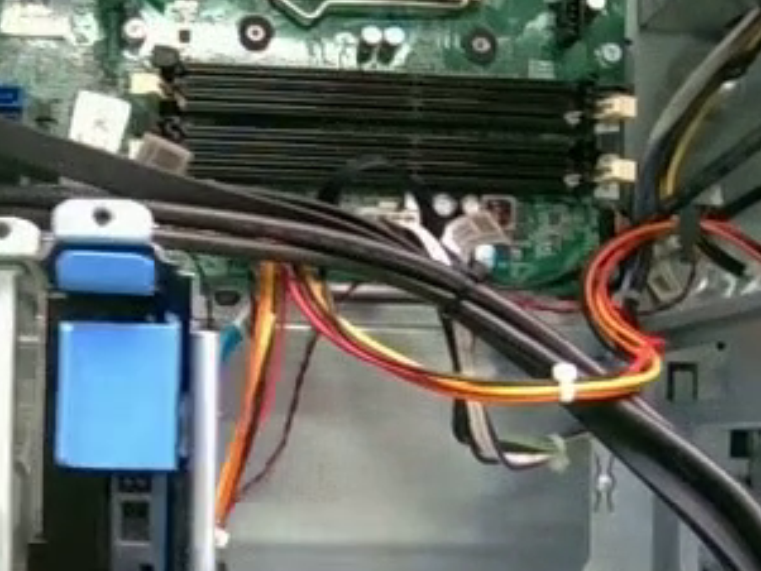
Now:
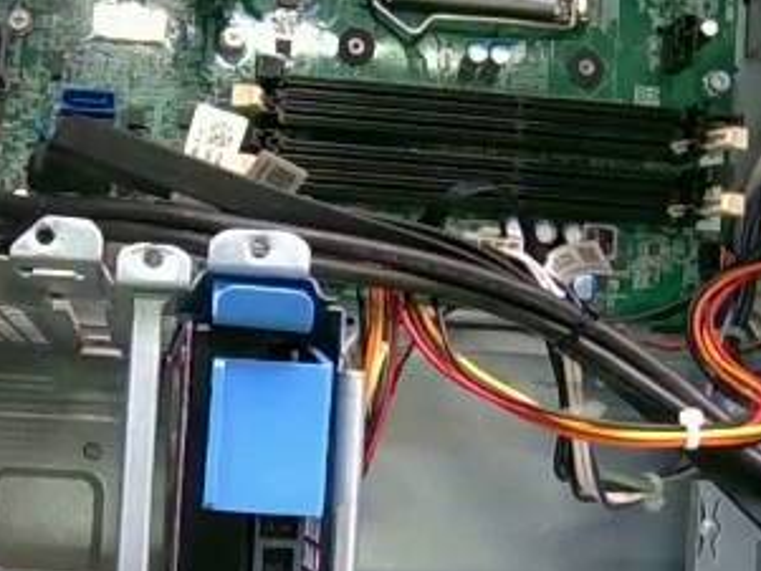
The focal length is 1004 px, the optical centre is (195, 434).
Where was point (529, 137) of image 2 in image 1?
[425, 114]
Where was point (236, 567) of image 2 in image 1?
[96, 521]
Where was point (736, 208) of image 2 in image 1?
[628, 174]
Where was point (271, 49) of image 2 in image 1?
[172, 39]
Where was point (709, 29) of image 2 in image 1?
[595, 2]
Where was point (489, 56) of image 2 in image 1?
[383, 37]
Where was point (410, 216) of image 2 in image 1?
[307, 193]
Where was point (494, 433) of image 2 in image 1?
[410, 405]
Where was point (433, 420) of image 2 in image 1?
[352, 396]
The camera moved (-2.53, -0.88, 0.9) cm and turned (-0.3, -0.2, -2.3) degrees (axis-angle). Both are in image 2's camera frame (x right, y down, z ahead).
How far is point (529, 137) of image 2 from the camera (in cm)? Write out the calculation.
Match in image 1: (425, 114)
Lens distortion: small
Without the rotation = (425, 114) rotated by (0.3, 0.2, 2.3) degrees = (442, 118)
Disparity in x = 442 − 529 = -87 px
Pixels from centre = 442 − 195 = 247 px
Depth = (focal length × move right − pixels from centre × move ahead) / disparity = (1004 × (-2.53) − 247 × 0.9) / (-87) = (-2540.12 − 222.3) / (-87) = -2762.42 / (-87) = 31.8 cm
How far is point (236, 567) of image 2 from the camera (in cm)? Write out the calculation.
Match in image 1: (96, 521)
Lens distortion: small
Without the rotation = (96, 521) rotated by (0.3, 0.2, 2.3) degrees = (96, 512)
Disparity in x = 96 − 236 = -140 px
Pixels from centre = 96 − 195 = -99 px
Depth = (focal length × move right − pixels from centre × move ahead) / disparity = (1004 × (-2.53) − (-99) × 0.9) / (-140) = (-2540.12 − (-89.1)) / (-140) = -2451.02 / (-140) = 17.5 cm
